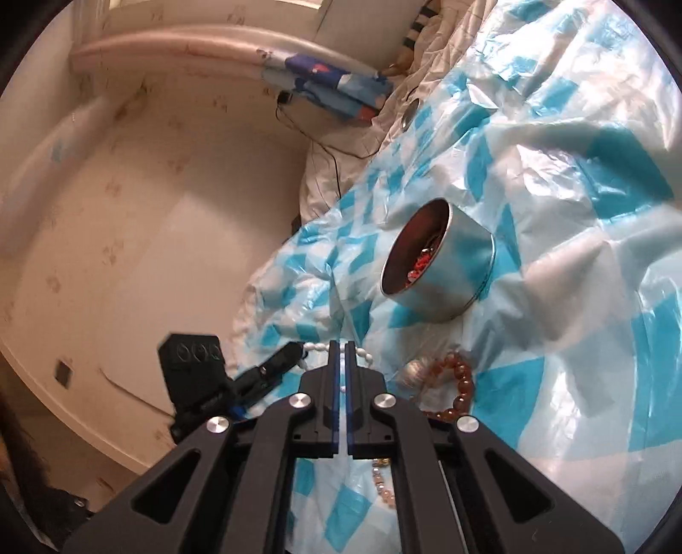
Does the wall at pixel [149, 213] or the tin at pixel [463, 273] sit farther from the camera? The wall.
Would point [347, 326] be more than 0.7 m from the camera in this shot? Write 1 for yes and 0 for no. 0
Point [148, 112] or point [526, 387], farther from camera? Point [148, 112].
